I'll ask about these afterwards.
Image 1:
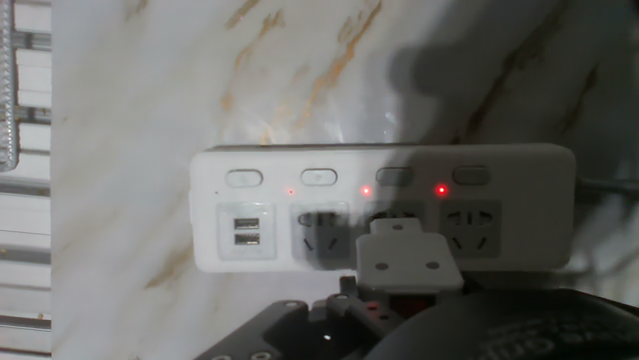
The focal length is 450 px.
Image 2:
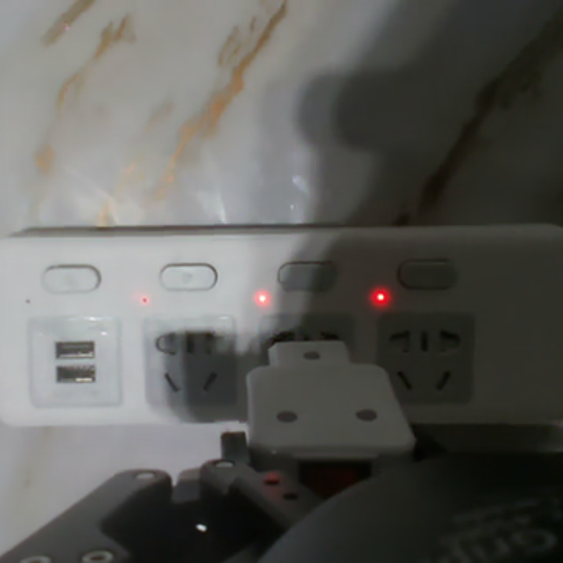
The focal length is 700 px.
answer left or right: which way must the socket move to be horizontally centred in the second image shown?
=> Left
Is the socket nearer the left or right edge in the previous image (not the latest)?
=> Right
